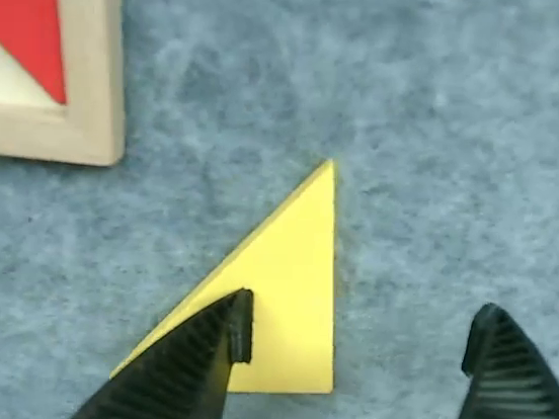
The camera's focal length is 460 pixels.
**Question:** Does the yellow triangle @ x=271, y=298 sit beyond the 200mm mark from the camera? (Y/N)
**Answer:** N

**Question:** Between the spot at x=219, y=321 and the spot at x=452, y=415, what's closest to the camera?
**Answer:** spot at x=219, y=321

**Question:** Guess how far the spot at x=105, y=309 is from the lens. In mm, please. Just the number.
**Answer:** 130

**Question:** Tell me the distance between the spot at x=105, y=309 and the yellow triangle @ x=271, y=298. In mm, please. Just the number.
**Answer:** 50

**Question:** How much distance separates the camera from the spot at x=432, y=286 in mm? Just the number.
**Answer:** 124

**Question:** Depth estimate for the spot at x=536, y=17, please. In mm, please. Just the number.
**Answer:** 94

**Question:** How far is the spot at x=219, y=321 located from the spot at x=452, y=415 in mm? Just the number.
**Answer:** 90

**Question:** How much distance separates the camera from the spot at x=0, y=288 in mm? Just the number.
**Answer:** 127

